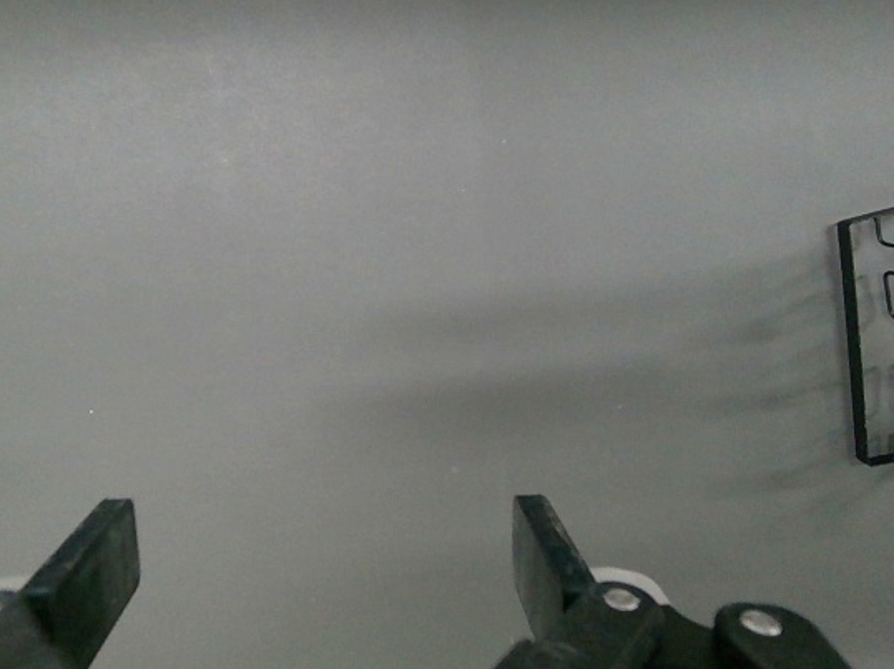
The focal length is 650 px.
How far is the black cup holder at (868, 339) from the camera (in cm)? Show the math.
True span ≈ 22.6 cm
Opposite edges: (864, 214), (864, 463)
Span in the image = 463 - 214 = 249 px
Distance from the camera = focal length × true span / span in the image = 650 × 22.6 / 249 = 59.0 cm
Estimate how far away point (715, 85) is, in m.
0.526
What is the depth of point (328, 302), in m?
0.554
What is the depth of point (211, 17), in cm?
51.4
